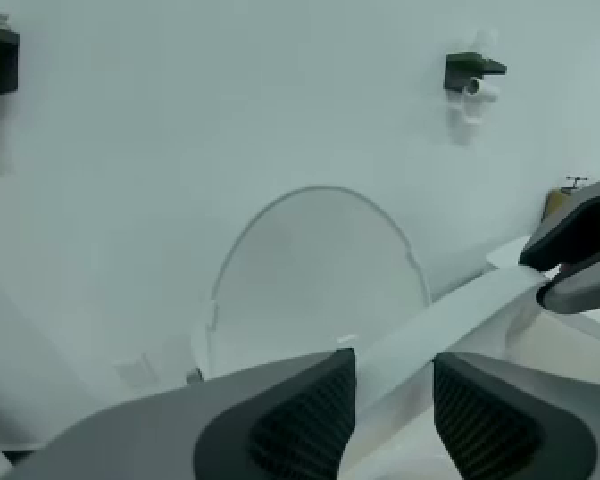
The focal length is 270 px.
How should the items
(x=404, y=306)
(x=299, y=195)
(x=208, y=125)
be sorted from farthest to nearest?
(x=208, y=125) → (x=404, y=306) → (x=299, y=195)

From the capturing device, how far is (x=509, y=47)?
22.49 inches

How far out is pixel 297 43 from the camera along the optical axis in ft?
1.563

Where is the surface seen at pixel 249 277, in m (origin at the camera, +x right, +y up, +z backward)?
(-0.059, -0.043, -0.322)

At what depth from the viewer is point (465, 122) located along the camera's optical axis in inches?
25.80

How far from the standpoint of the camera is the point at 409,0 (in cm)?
47.0

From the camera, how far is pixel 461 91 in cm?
59.9

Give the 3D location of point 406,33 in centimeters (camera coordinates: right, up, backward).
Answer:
(22.2, 50.4, -50.8)

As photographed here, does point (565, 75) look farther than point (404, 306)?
Yes

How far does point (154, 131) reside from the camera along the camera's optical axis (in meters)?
0.483

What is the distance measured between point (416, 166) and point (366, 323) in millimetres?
488

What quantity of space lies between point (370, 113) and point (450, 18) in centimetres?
37.2

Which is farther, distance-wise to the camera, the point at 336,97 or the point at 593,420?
the point at 336,97

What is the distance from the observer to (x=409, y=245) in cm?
38.1

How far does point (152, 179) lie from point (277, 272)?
352 mm

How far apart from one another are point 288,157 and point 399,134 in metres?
0.290

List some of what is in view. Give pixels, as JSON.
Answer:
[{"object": "seat strip", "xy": [463, 302]}]

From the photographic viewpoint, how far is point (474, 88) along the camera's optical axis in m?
0.528
